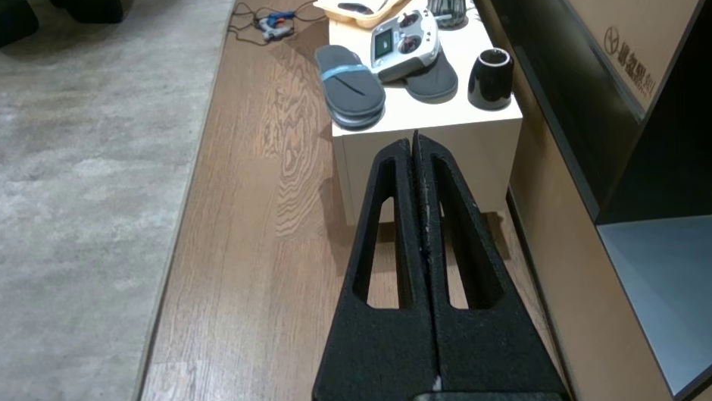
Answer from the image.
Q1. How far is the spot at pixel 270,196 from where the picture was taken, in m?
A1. 1.38 metres

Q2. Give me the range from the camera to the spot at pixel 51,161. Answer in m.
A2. 1.53 metres

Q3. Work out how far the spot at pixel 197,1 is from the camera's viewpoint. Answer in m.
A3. 2.12 metres

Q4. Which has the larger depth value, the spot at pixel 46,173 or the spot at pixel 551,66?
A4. the spot at pixel 46,173

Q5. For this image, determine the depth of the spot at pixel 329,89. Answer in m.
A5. 0.98 metres

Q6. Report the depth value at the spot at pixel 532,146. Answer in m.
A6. 1.07 metres

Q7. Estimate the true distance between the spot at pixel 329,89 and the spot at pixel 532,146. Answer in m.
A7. 0.47 metres

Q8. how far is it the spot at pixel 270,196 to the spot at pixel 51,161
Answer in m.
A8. 0.74 metres

